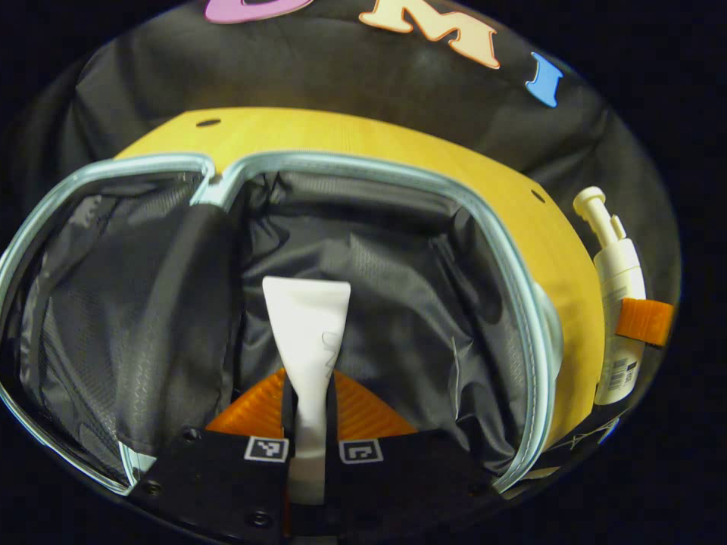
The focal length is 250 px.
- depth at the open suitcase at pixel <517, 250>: 6.9 in
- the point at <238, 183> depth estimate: 5.7 in
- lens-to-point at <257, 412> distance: 3.1 in
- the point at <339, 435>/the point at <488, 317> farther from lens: the point at <488, 317>
